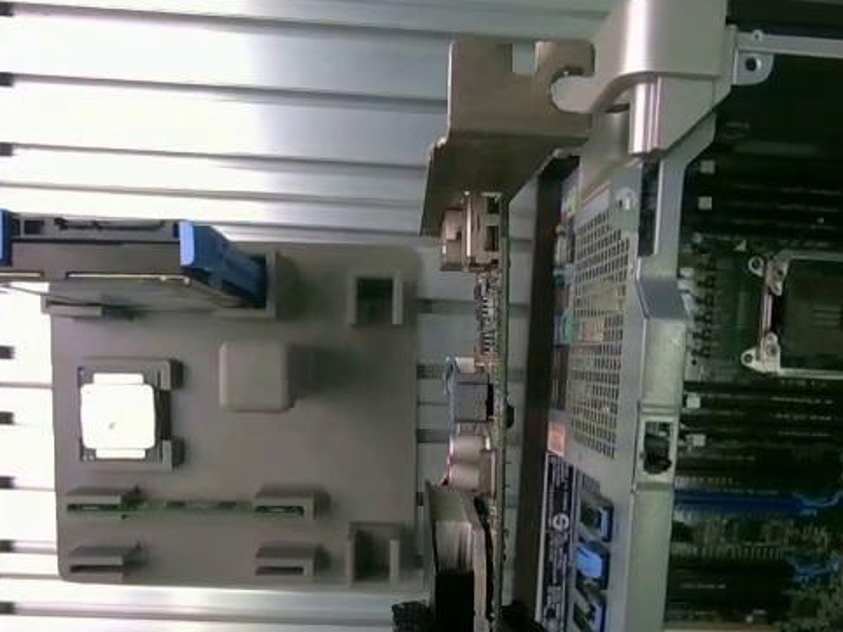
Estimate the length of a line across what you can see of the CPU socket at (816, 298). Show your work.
Real size ≈ 7.4 cm
Opposite edges: (813, 376), (819, 252)
Size in the image = √((819 − 813)² + (376 − 252)²) = 124 px
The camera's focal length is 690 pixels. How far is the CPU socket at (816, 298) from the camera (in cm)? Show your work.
Distance from the camera = focal length × real size ÷ size in the image = 690 × 7.4 ÷ 124 = 41.2 cm
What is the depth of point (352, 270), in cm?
37.5
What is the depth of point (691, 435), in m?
0.41
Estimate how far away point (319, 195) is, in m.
0.41
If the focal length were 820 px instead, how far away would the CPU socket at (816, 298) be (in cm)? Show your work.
Distance from the camera = focal length × real size ÷ size in the image = 820 × 7.4 ÷ 124 = 48.9 cm
